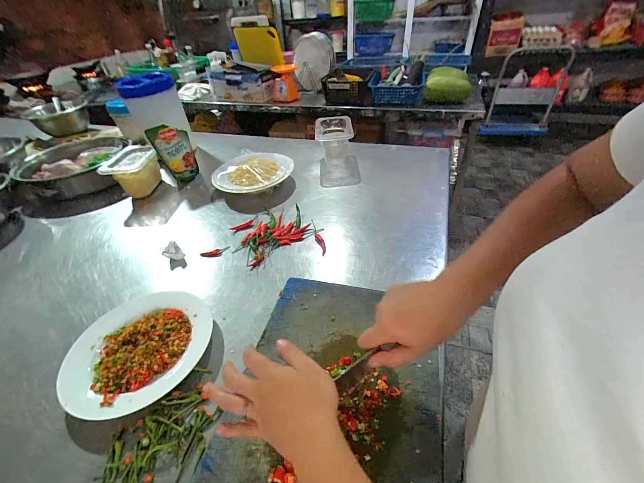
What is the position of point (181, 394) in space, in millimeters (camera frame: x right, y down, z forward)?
(-182, 199, 371)

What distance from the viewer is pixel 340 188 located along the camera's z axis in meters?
0.78

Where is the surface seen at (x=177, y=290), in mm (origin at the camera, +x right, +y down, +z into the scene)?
(-257, 87, 509)

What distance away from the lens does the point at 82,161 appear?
38.36 inches

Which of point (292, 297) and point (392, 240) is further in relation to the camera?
point (392, 240)

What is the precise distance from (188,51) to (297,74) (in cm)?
111.4

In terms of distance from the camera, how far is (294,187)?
787mm

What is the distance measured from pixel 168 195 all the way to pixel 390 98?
1258 millimetres

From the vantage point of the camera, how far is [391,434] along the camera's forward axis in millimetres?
312

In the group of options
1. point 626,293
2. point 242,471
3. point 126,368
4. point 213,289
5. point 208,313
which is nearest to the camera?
point 626,293

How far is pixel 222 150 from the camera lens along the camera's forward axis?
1022 millimetres

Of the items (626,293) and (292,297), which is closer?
(626,293)

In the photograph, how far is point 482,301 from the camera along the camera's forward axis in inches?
11.17

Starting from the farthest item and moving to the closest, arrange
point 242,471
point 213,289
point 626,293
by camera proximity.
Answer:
point 213,289 → point 242,471 → point 626,293

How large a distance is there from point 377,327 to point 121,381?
346 millimetres

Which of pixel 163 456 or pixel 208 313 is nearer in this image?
pixel 163 456

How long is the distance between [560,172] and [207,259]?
587mm

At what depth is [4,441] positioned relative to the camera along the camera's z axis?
0.35 meters

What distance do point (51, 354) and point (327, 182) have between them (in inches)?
26.26

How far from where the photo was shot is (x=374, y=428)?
315mm

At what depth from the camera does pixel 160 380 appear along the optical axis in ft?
1.24

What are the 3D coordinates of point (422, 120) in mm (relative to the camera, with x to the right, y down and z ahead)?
(586, -705, 1672)

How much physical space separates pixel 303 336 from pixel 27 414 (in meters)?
0.37
